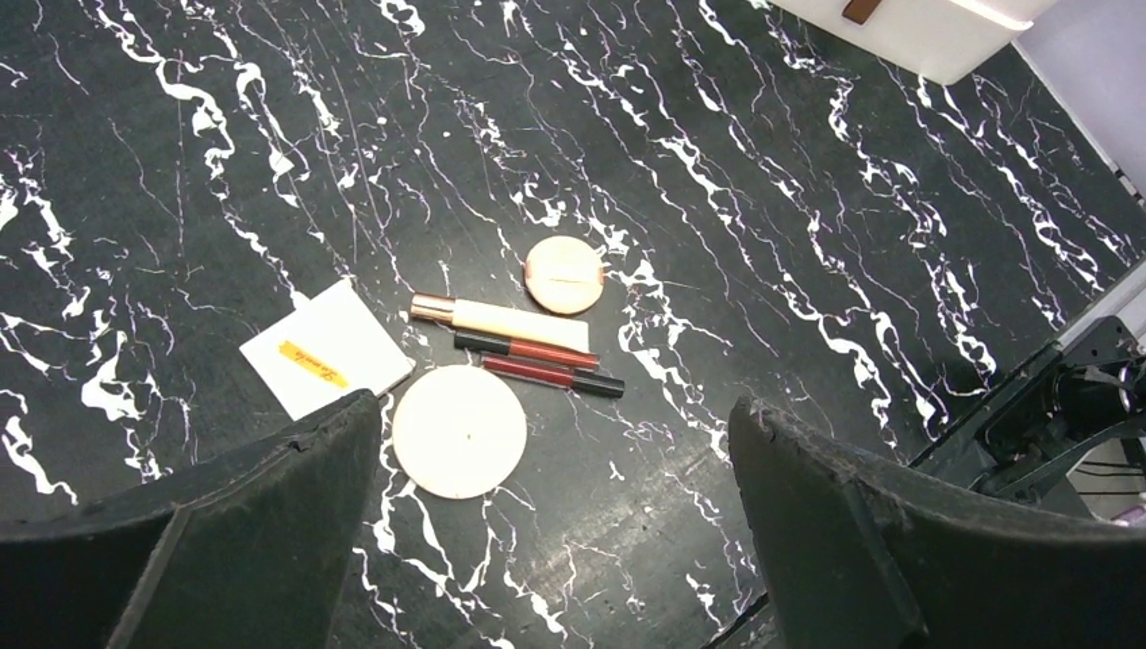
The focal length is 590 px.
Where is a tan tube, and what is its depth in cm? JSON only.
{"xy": [562, 331], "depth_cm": 42.1}
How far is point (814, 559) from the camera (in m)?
0.099
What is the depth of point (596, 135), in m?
0.473
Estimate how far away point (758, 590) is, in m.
0.415
